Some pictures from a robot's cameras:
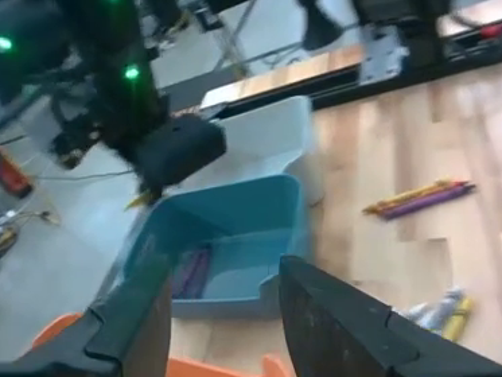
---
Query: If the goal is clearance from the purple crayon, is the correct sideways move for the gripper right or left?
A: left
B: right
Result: A
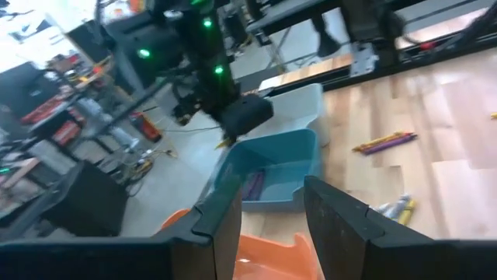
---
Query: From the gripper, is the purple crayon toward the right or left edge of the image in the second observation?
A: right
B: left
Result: A
